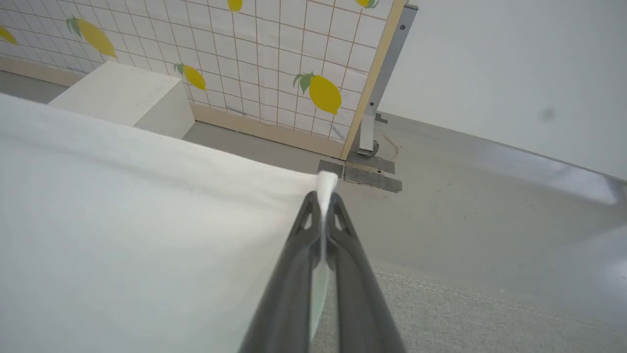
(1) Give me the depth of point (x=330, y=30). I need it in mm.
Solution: Depth: 457 mm.
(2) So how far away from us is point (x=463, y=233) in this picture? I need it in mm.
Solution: Close to 630 mm.
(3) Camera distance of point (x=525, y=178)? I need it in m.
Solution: Somewhere near 0.781 m.
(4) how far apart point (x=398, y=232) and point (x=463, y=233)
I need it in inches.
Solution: Around 7.2 in.
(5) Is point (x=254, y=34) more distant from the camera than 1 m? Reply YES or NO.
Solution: NO
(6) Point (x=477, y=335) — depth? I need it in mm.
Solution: Around 175 mm.
